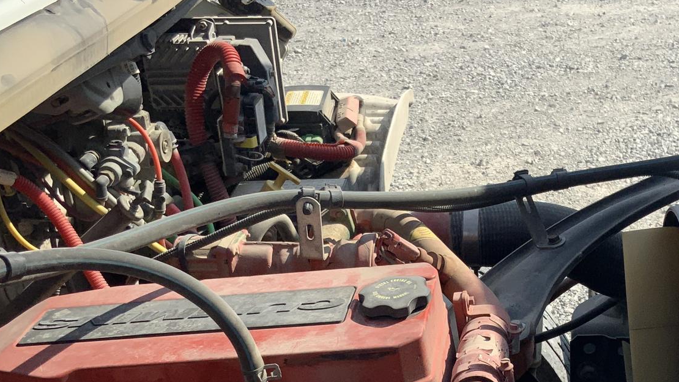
The yellow wire near (67, 181) and the red painted engine block near (193, 362) differ in depth, and the closer of them is the red painted engine block.
